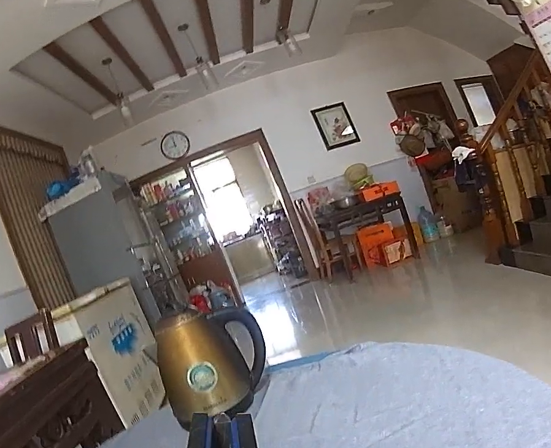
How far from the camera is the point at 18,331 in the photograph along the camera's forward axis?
126.1 cm

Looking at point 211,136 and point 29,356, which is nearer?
point 29,356

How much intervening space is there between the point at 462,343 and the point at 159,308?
217.3 centimetres

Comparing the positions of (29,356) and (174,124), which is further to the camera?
(174,124)

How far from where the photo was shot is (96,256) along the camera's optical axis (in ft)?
8.98

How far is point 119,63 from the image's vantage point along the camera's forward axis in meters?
3.03

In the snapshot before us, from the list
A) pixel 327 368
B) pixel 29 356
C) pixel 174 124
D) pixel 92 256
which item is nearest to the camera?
pixel 327 368

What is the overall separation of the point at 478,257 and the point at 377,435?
10.654 ft

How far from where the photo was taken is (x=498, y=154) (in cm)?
264.1

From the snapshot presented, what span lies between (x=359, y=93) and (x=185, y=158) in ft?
7.77

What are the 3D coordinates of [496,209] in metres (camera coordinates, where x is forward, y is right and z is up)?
(2.735, 1.814, 0.236)

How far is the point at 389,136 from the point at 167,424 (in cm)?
467.6

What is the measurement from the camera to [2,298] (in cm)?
180.4

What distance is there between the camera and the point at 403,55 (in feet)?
15.40

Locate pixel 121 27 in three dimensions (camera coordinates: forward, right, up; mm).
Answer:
(2517, -1086, 1628)

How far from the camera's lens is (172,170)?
4.50 m

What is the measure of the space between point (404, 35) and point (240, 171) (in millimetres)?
3089

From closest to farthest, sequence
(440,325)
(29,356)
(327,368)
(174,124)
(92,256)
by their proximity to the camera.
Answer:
(327,368) < (29,356) < (440,325) < (92,256) < (174,124)

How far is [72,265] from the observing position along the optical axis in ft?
8.92

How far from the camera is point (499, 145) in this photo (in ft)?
8.79

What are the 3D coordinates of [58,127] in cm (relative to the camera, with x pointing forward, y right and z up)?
(340.1, -215.9, 114.0)

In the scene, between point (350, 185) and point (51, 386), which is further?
point (350, 185)

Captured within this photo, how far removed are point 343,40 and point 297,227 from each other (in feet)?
8.67
